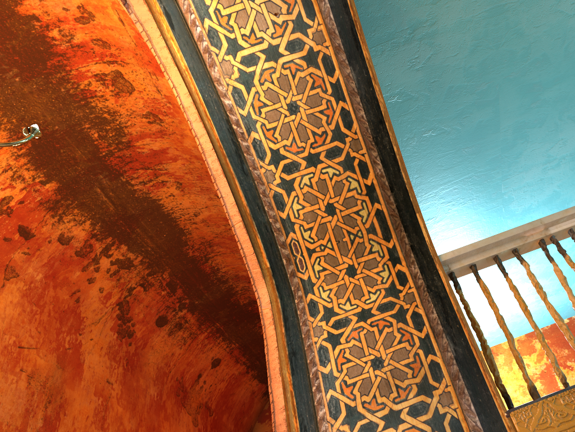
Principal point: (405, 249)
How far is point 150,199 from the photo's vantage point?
469 centimetres

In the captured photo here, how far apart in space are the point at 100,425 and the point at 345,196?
10.3ft

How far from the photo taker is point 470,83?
12.7 ft

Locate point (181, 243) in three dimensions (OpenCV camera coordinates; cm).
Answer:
(-240, -7, 518)

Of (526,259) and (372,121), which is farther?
(526,259)

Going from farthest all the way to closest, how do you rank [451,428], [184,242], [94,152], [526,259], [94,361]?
1. [526,259]
2. [184,242]
3. [94,361]
4. [94,152]
5. [451,428]

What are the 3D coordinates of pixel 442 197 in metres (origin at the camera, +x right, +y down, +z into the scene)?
(0.38, -0.52, 4.71)

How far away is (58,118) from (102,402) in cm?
251

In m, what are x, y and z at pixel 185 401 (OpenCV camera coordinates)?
(-2.60, 1.83, 5.80)

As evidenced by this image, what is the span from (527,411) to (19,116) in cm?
427

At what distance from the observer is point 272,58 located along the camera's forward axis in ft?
9.75

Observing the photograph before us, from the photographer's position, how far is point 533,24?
3666 millimetres

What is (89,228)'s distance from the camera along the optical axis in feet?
14.5

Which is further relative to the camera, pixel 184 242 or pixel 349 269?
pixel 184 242

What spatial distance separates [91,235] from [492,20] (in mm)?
3978

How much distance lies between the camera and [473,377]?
2.60 meters

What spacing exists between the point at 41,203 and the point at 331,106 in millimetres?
2773

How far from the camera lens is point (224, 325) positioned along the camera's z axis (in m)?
6.21

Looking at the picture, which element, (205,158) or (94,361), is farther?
(94,361)

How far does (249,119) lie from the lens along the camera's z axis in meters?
3.07

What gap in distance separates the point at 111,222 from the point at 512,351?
3971 millimetres

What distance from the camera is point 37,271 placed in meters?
4.06

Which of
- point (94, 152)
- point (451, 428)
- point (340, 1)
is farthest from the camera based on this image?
point (94, 152)
